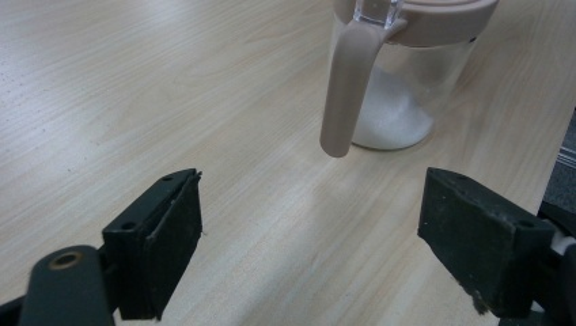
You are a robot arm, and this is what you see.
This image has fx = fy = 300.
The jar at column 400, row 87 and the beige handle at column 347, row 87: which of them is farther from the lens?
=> the jar
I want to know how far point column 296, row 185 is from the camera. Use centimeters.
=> 18.1 cm
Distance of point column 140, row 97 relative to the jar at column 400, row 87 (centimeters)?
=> 19.2 cm
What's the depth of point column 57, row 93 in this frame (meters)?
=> 0.234 m
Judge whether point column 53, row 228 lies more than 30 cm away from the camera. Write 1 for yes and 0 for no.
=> 0
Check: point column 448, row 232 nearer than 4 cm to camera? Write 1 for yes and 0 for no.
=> 0
